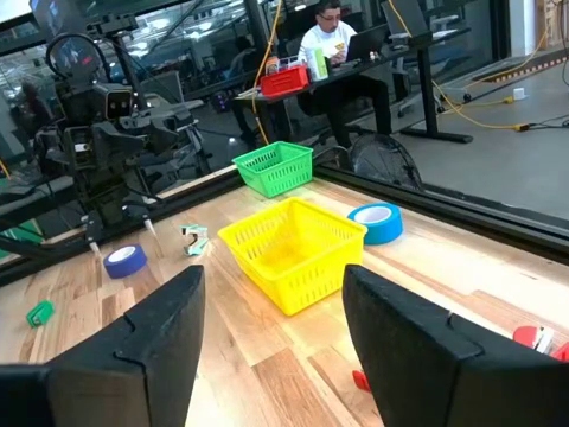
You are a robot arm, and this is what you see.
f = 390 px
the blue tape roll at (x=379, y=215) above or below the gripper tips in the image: above
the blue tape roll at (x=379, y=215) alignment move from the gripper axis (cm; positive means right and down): (16, 11)
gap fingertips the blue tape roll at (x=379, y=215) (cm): 40
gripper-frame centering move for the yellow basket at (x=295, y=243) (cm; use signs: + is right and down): (6, 15)
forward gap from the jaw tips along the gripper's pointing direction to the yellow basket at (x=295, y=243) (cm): 36
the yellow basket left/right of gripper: right
